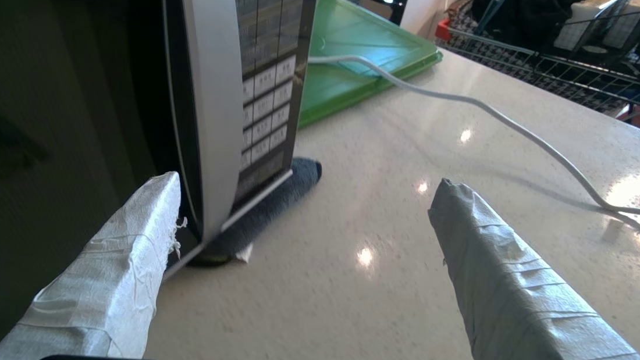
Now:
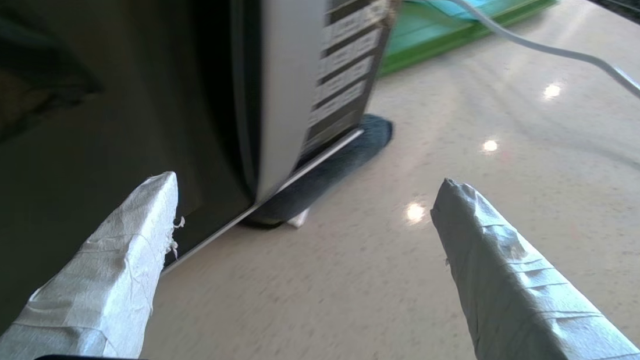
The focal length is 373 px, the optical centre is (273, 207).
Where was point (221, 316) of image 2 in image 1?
[178, 353]
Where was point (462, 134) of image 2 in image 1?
[382, 168]
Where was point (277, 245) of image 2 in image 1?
[228, 280]
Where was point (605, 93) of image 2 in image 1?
[489, 127]
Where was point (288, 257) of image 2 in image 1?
[238, 290]
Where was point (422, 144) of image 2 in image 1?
[348, 179]
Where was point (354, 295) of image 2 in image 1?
[303, 316]
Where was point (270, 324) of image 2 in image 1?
[227, 353]
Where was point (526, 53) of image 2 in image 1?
[424, 100]
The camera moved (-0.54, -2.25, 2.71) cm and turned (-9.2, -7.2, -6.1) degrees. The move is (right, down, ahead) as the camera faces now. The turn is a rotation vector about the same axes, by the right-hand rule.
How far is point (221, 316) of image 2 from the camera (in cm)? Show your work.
Same point in image 1: (178, 353)
Lens distortion: small
Corrected for the turn = (178, 353) rotated by (9.2, 7.2, 6.1) degrees = (219, 277)
Parallax in y = 277 - 316 = -39 px
Pixels from centre = 277 - 207 = 70 px
Depth = (focal length × move down - pixels from centre × move ahead) / parallax = (373 × (-2.25) - 70 × 2.71) / (-39) = (-839.25 - 189.7) / (-39) = -1028.95 / (-39) = 26.4 cm
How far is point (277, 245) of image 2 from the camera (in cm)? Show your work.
Same point in image 1: (228, 280)
Lens distortion: small
Corrected for the turn = (228, 280) rotated by (9.2, 7.2, 6.1) degrees = (271, 216)
Parallax in y = 216 - 245 = -29 px
Pixels from centre = 216 - 207 = 9 px
Depth = (focal length × move down - pixels from centre × move ahead) / parallax = (373 × (-2.25) - 9 × 2.71) / (-29) = (-839.25 - 24.39) / (-29) = -863.64 / (-29) = 29.8 cm
